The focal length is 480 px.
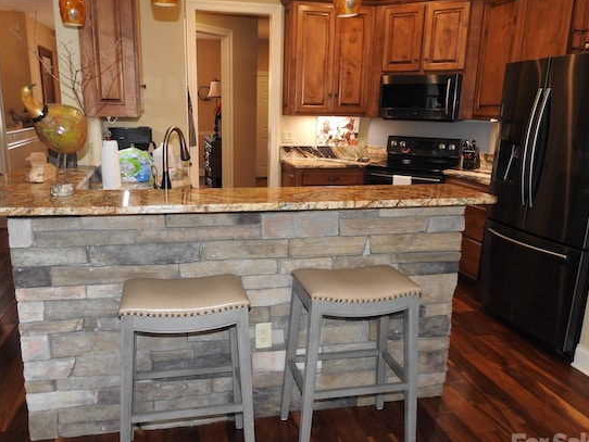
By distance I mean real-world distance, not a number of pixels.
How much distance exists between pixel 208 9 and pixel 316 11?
100cm

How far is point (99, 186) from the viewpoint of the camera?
110 inches

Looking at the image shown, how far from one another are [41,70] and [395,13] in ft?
22.8

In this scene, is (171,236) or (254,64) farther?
(254,64)

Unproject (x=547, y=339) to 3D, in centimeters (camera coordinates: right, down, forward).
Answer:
(150, 71, 292)

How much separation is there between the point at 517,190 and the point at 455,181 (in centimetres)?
94

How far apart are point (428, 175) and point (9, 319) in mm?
3465

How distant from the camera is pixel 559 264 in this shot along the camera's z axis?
282 cm

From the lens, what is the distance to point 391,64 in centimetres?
461

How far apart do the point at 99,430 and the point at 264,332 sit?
82cm

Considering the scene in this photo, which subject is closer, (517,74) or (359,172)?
(517,74)

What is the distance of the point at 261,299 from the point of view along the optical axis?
6.89 ft

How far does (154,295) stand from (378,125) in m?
3.91

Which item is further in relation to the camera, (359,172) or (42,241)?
(359,172)

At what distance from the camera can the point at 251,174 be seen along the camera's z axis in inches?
282

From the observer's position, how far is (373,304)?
1805mm

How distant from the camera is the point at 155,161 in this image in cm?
286

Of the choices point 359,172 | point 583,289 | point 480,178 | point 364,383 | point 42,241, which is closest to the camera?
point 42,241

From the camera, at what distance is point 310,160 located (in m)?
4.83

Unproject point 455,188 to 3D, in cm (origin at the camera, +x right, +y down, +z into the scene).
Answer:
(76, -15, 233)

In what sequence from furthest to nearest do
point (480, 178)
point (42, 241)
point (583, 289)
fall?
point (480, 178)
point (583, 289)
point (42, 241)

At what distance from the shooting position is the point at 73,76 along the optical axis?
2.65 metres

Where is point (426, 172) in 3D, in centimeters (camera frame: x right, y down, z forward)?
(117, -43, 437)
